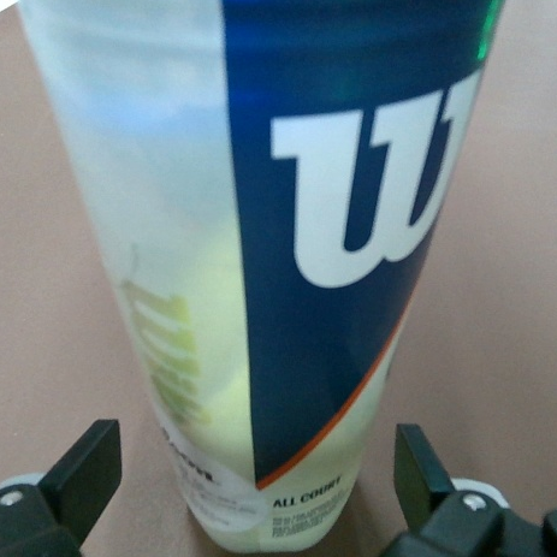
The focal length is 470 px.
From the viewpoint of this photo, the blue Wilson label is 2.1 inches away.
The up/down move of the end effector in its own frame that lines it up with the blue Wilson label is 3.7 inches up.
For alignment with the blue Wilson label, the direction of travel is right.
